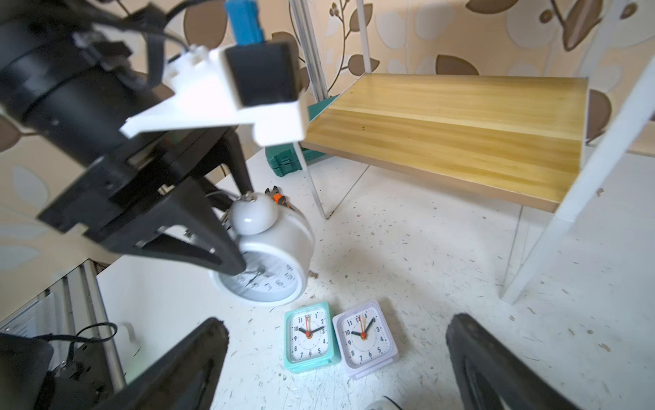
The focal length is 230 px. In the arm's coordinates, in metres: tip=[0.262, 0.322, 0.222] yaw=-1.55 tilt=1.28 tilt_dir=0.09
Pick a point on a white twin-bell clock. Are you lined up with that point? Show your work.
White twin-bell clock: pixel (283, 244)
Where the gripper would land if it went straight down: (380, 408)
Offset right in the image ≈ -0.048 m
Offset up in the image ≈ 0.071 m
Image right, in the arm's axes = (cos(yaw), sin(yaw)) = (cos(-1.55), sin(-1.55)) = (0.021, -1.000)
Image up, in the arm's axes = (-sin(yaw), cos(yaw)) = (1.000, 0.021)
Move = offset right · image right + offset up · image up = -0.048 · (0.021, -1.000) + 0.071 · (1.000, 0.021) = (0.070, 0.049) m
Target = tip + move = (0.262, 0.322) + (0.070, 0.049) = (0.332, 0.371) m
Distance to move = √(0.070² + 0.049²) = 0.085 m
Lined up (within 0.02 m)? 0.085 ≥ 0.02, so no
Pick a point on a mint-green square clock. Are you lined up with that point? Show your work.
Mint-green square clock: pixel (308, 337)
Where the gripper would land if it went straight down: (380, 408)
Offset right in the image ≈ -0.076 m
Offset up in the image ≈ 0.059 m
Image right, in the arm's axes = (cos(yaw), sin(yaw)) = (cos(-1.55), sin(-1.55)) = (0.021, -1.000)
Image up, in the arm's axes = (-sin(yaw), cos(yaw)) = (1.000, 0.021)
Move = offset right · image right + offset up · image up = -0.076 · (0.021, -1.000) + 0.059 · (1.000, 0.021) = (0.057, 0.077) m
Target = tip + move = (0.262, 0.322) + (0.057, 0.077) = (0.319, 0.399) m
Distance to move = √(0.057² + 0.077²) = 0.096 m
Lined up (within 0.02 m)? 0.096 ≥ 0.02, so no
